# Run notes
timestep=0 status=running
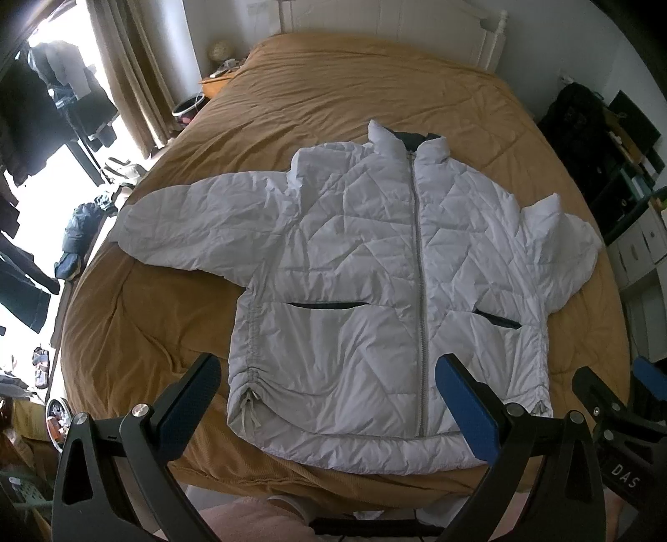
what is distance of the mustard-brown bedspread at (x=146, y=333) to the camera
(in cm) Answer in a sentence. It's 41.7 centimeters away.
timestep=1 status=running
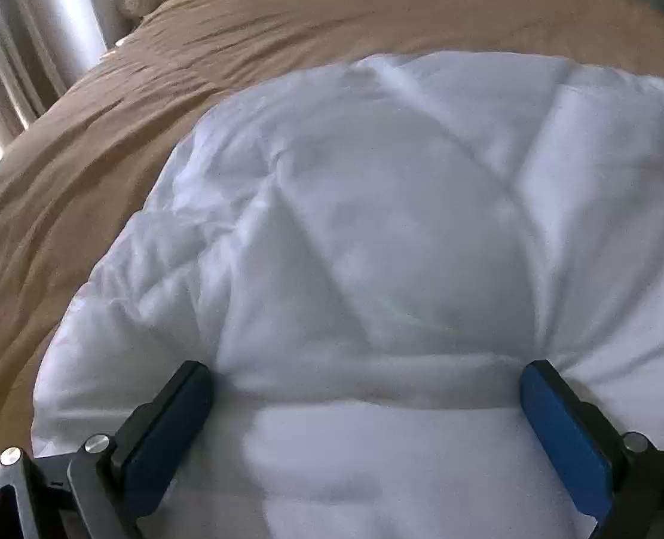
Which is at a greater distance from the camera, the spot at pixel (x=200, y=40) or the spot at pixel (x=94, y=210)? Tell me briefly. Looks like the spot at pixel (x=200, y=40).
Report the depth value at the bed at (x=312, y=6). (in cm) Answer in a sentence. It's about 51.3 centimeters away.
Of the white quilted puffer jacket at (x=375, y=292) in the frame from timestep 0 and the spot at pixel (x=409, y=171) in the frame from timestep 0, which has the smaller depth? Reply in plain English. Should be the white quilted puffer jacket at (x=375, y=292) in the frame from timestep 0.
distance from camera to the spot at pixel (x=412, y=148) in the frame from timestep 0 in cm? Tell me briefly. Estimated at 61.9 centimeters.
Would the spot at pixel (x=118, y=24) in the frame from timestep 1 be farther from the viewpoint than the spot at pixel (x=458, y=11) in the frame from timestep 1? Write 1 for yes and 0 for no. 1
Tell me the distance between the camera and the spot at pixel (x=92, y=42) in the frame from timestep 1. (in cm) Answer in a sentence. I'd say 114.0 centimeters.
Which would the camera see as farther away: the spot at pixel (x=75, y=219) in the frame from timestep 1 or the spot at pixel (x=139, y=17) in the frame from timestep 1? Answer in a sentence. That's the spot at pixel (x=139, y=17) in the frame from timestep 1.
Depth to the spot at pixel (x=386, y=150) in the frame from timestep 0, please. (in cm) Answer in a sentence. That's 59.6 centimeters.
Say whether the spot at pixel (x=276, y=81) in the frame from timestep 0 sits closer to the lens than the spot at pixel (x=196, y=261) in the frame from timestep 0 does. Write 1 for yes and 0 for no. 0
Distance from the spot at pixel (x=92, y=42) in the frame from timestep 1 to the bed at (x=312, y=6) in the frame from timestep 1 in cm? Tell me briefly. Straight line: 134.5 centimeters.
